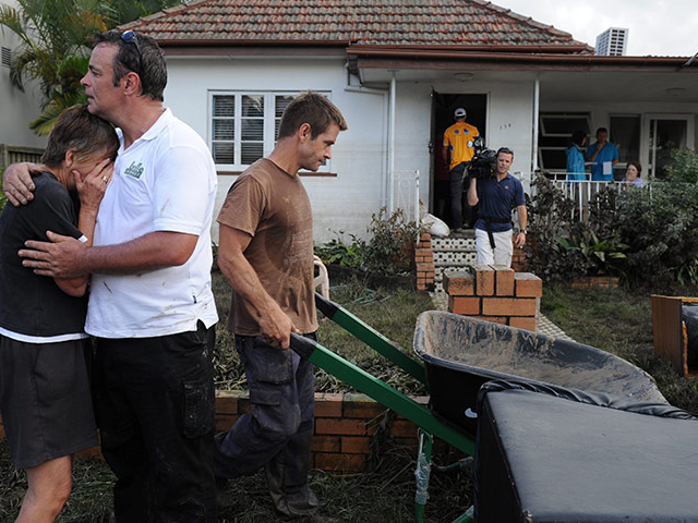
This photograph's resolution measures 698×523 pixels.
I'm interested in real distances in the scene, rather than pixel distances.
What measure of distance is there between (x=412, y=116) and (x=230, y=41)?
3505 mm

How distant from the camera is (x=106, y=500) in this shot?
2.95 m

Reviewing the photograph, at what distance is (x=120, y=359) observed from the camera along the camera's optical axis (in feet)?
7.31

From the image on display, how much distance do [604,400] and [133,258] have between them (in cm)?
156

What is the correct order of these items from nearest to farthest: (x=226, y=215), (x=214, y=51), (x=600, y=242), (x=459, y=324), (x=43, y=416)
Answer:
1. (x=43, y=416)
2. (x=226, y=215)
3. (x=459, y=324)
4. (x=600, y=242)
5. (x=214, y=51)

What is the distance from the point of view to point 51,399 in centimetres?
212

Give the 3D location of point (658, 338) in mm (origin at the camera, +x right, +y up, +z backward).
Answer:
(2511, -625, -5149)

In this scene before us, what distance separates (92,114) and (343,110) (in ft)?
31.8

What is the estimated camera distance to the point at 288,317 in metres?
2.68

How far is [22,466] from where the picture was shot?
6.76ft

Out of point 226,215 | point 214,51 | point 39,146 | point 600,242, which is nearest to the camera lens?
point 226,215

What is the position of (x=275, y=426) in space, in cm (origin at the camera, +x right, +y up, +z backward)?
(-31, -69, -266)

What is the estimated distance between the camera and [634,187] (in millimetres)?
9812

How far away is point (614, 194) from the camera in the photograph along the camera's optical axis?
387 inches

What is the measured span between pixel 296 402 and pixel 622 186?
930 cm

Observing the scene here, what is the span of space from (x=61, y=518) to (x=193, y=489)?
37.5 inches

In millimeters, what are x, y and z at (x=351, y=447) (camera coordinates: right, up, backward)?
(14, -955, -3254)

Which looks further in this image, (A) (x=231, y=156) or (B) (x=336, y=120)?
(A) (x=231, y=156)

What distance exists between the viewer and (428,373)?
2.55 m

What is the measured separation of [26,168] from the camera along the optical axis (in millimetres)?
2160

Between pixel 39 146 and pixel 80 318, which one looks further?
pixel 39 146

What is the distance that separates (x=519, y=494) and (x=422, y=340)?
150 cm

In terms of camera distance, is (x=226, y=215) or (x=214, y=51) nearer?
(x=226, y=215)
